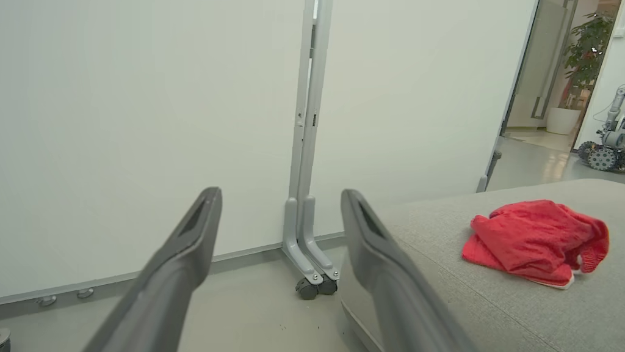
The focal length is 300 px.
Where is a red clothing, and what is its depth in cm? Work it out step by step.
Pixel: (531, 241)
Opposite edges: (526, 278), (550, 201)
Size in the image = √((550 − 526)² + (278 − 201)²) = 81 px
Actual size ≈ 11.8 cm
Depth = focal length × actual size / size in the image = 300 × 11.8 / 81 = 43.7 cm
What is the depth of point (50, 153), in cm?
61.9
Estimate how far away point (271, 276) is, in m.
0.929
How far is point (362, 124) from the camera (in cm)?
95.4
